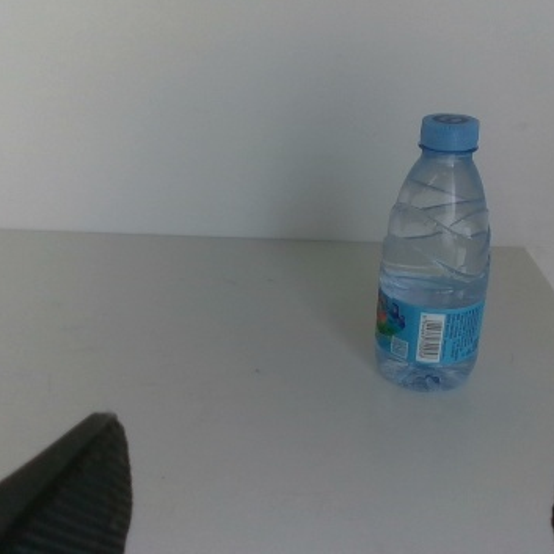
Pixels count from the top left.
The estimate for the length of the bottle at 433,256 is 166 millimetres.
